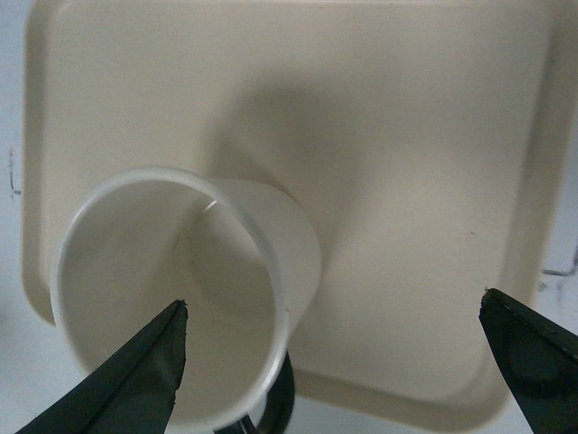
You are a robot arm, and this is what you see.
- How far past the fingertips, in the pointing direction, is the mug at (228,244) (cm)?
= 9.9
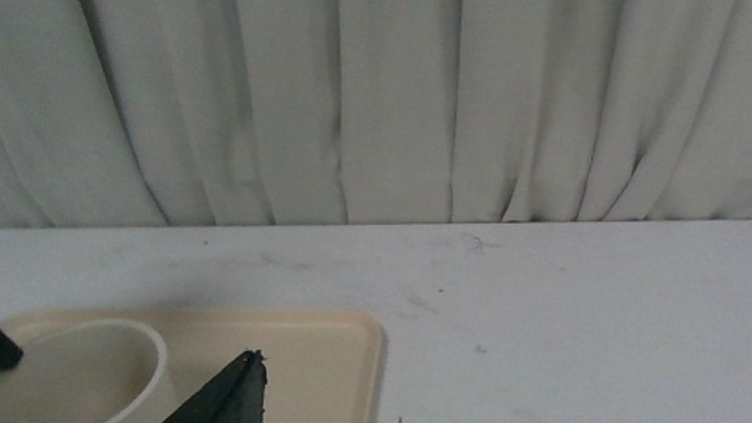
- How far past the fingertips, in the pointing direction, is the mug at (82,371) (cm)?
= 20.5
